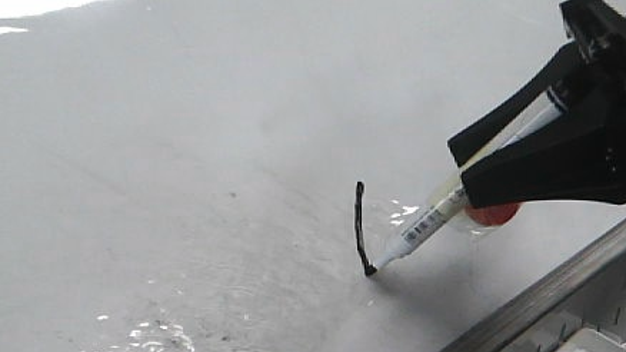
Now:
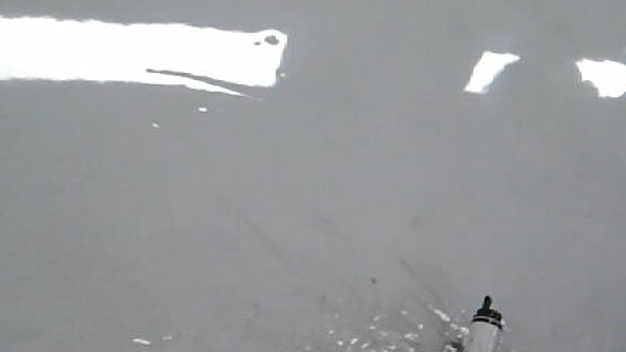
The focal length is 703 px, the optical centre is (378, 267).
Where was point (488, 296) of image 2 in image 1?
[359, 182]
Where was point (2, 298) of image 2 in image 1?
out of view
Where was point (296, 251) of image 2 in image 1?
[140, 183]
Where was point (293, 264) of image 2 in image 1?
[140, 197]
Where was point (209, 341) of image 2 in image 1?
[67, 296]
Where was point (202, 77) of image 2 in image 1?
out of view
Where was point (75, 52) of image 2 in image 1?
out of view
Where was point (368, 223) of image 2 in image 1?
[213, 137]
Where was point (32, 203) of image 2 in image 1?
out of view
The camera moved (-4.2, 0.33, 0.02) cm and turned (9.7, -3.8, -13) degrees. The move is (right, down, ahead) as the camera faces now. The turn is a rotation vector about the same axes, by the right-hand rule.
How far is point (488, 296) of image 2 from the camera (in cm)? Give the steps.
Same point in image 1: (359, 182)
Lens distortion: small
With the camera's turn undone = (359, 182) rotated by (-9.7, 3.8, 13) degrees = (411, 304)
Parallax in x = 411 - 488 = -77 px
Pixels from centre = 411 - 378 = 33 px
Depth = (focal length × move right - pixels from centre × move ahead) / parallax = (703 × (-4.2) - 33 × 0.02) / (-77) = (-2952.6 - 0.66) / (-77) = -2953.26 / (-77) = 38.4 cm
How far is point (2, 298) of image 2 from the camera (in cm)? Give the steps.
Same point in image 1: out of view, so can't triangulate
Estimated depth ≈ 25.1 cm
